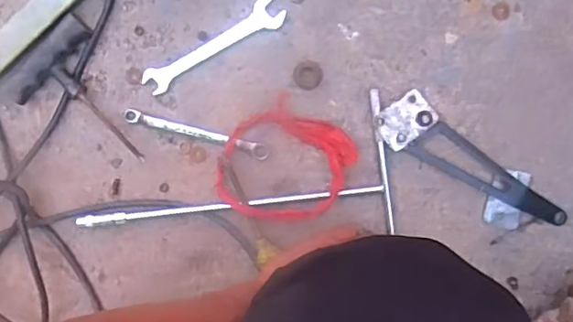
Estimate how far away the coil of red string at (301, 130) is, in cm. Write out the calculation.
Edges: (317, 119), (254, 218)
Real size across the line of sight ≈ 10.7 cm
Apparent size = √((317 - 254)² + (218 - 119)²) = 117 px
Focal length ≈ 570 px
Depth = focal length · real size / apparent size = 570 · 10.7 / 117 = 52.1 cm
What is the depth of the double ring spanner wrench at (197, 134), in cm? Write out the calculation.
Edges: (123, 113), (268, 154)
Real size across the line of sight ≈ 14.0 cm
Apparent size = √((268 - 123)² + (154 - 113)²) = 151 px
Depth = focal length · real size / apparent size = 570 · 14.0 / 151 = 52.8 cm
